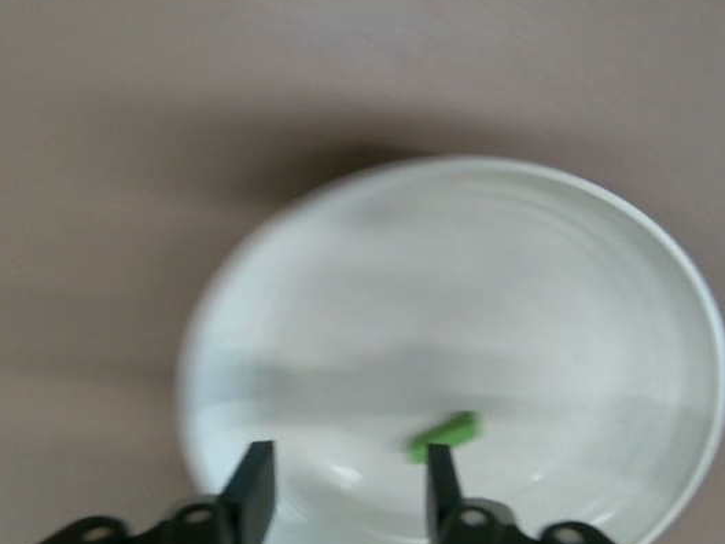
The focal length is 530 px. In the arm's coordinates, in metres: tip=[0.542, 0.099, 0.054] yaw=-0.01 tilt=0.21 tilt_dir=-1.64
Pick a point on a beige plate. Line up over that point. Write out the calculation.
Beige plate: at (604, 278)
Where the gripper would land: (361, 385)
Offset right in the picture ≈ 0.093 m
Offset up in the picture ≈ 0.046 m
Picture right, in the arm's axes = (cos(yaw), sin(yaw)) = (cos(-0.01), sin(-0.01)) = (1.000, -0.010)
Picture up, in the arm's axes = (-sin(yaw), cos(yaw)) = (0.010, 1.000)
Move = offset right × picture right + offset up × picture up = 0.093 × (1.000, -0.010) + 0.046 × (0.010, 1.000) = (0.093, 0.045) m
New position = tip + move = (0.542, 0.099) + (0.093, 0.045) = (0.635, 0.144) m
Distance to move = √(0.093² + 0.045²) = 0.103 m
Lined up before the move (within 0.02 m)? 0.103 ≥ 0.02, so no
